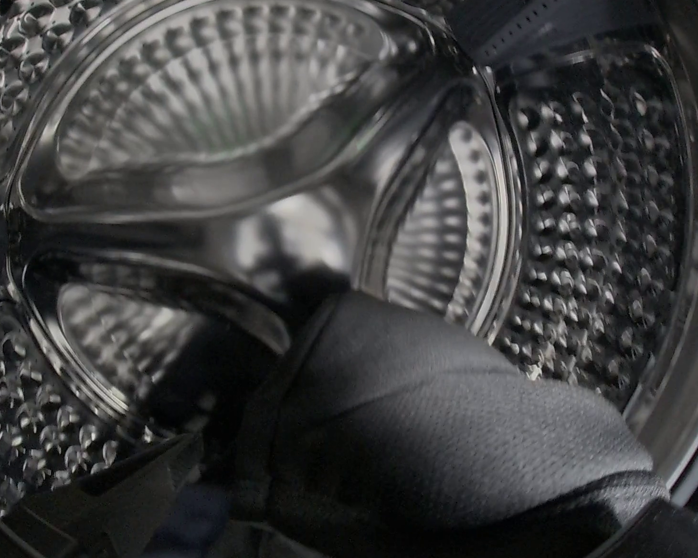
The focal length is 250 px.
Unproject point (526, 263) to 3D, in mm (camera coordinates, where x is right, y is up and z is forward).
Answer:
(197, 21, 249)

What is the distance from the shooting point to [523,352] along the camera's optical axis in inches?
9.37

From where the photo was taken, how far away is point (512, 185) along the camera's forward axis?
24.6 cm

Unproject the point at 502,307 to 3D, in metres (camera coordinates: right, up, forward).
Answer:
(0.182, -0.029, 0.273)

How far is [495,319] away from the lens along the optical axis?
27.7 cm

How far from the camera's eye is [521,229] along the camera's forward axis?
0.251 metres

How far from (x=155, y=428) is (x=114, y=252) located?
184 millimetres

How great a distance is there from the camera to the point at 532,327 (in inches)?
9.31

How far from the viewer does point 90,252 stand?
123 millimetres

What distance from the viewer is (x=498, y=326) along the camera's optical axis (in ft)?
0.898

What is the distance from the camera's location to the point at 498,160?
0.238m

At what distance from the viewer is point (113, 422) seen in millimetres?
145

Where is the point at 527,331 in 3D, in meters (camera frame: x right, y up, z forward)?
(0.198, -0.052, 0.240)
